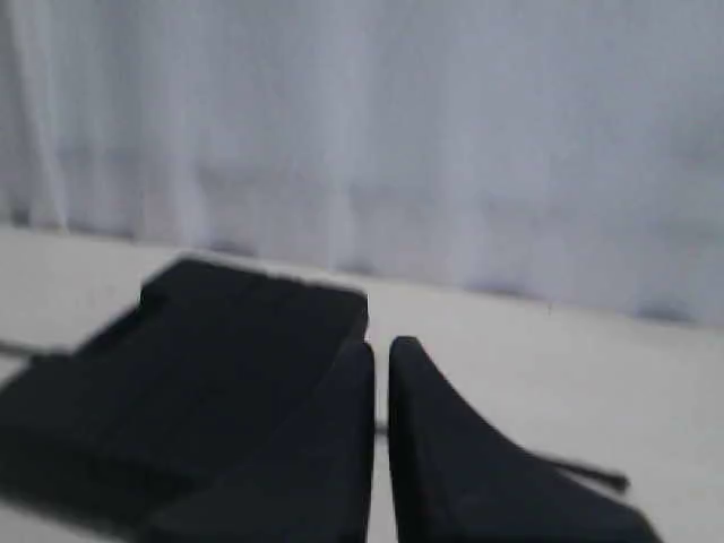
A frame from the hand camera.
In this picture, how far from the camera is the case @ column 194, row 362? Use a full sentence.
From where the picture was taken, the case @ column 194, row 362 is about 41.8 cm away.
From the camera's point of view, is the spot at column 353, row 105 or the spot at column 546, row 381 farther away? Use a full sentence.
Of the two, the spot at column 546, row 381 and the spot at column 353, row 105, the farther is the spot at column 353, row 105.
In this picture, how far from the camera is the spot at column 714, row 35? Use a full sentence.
From the viewpoint of this photo, the spot at column 714, row 35 is 54.9 cm away.
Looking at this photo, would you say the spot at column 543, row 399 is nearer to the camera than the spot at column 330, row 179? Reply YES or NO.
YES
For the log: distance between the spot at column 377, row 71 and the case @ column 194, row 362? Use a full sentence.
Measured in 3D, the distance from the spot at column 377, row 71 to the case @ column 194, row 362 is 38.5 cm.
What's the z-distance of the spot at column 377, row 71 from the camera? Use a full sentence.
The camera's distance to the spot at column 377, row 71 comes out to 63.4 cm.
